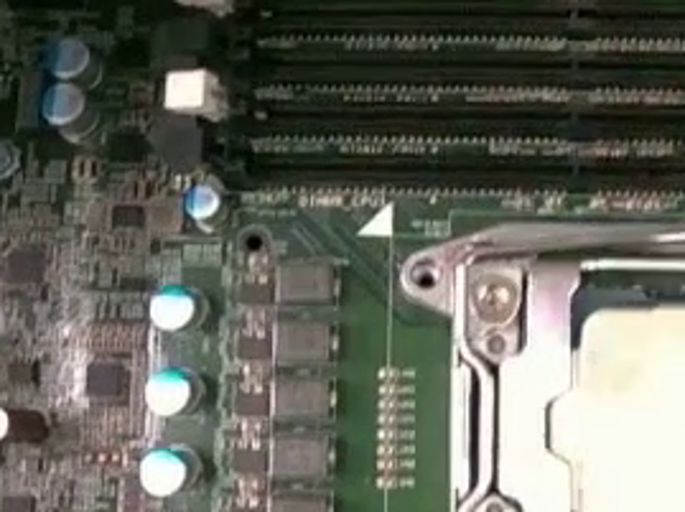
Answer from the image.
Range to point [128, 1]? Approximately 20.3 cm.
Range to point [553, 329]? Approximately 17.6 cm.
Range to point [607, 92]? Approximately 18.8 cm.
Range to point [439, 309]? Approximately 18.4 cm.
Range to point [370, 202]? Approximately 19.0 cm.
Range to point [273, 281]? Approximately 18.9 cm.
